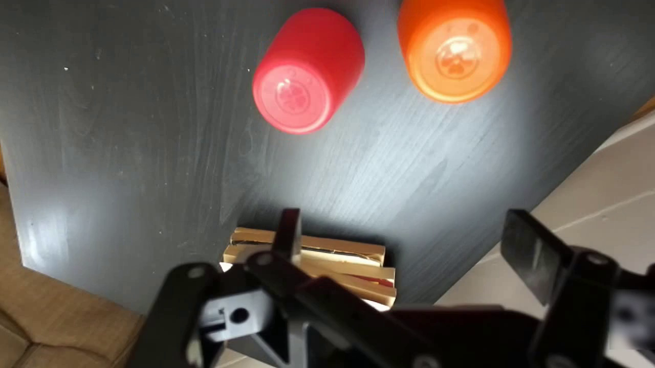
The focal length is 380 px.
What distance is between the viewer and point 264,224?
44.0cm

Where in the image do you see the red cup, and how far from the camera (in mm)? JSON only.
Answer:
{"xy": [309, 72], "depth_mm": 217}

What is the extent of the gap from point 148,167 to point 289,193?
0.162 meters

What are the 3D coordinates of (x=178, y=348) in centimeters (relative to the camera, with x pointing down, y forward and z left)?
(3.5, 8.1, 3.3)

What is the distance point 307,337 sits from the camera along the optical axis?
0.098 m

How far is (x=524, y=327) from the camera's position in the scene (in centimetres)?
9.0

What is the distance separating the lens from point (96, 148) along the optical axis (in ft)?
1.369

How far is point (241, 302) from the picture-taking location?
0.370 feet

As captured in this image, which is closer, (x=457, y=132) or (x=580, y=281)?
(x=580, y=281)

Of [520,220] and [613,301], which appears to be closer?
[613,301]

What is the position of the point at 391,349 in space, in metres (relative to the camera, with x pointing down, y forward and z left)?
(0.032, 0.073, -0.012)

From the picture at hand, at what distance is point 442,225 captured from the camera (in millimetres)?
393

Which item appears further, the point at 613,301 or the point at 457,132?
the point at 457,132

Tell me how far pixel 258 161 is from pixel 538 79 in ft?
0.857

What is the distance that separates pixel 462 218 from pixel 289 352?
0.317 m

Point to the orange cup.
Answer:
(455, 51)

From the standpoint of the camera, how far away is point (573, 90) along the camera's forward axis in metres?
0.293

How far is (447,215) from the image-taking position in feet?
1.259

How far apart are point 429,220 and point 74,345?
116.3 cm
